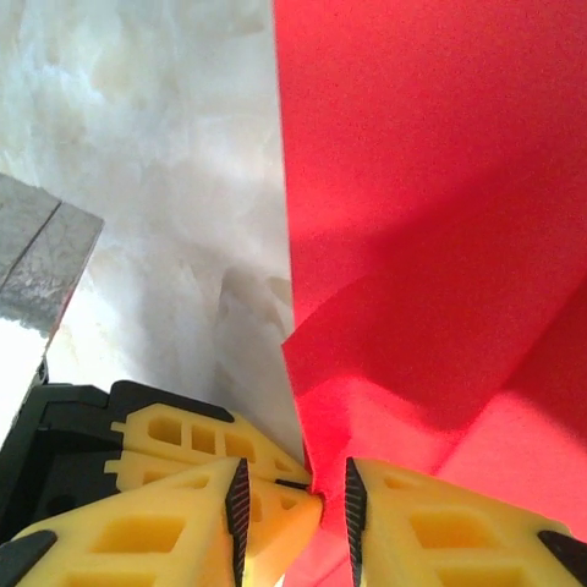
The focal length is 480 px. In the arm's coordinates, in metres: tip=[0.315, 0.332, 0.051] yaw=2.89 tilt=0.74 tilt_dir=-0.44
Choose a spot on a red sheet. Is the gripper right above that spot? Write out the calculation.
Red sheet: at (486, 159)
Spot straight below the gripper: (396, 404)
Error right in the image ≈ 0.015 m
Error up in the image ≈ 0.060 m
Image right, in the arm's axes = (cos(yaw), sin(yaw)) = (cos(2.89), sin(2.89)) = (-0.969, 0.249)
Image up, in the arm's axes = (-sin(yaw), cos(yaw)) = (-0.249, -0.969)
Move = error right × image right + error up × image up = 0.015 × (-0.969, 0.249) + 0.060 × (-0.249, -0.969) = (-0.029, -0.054) m
New position = tip + move = (0.315, 0.332) + (-0.029, -0.054) = (0.286, 0.278) m
Length of the move = √((-0.029)² + (-0.054)²) = 0.061 m
Lined up (within 0.02 m)? 0.061 ≥ 0.02, so no
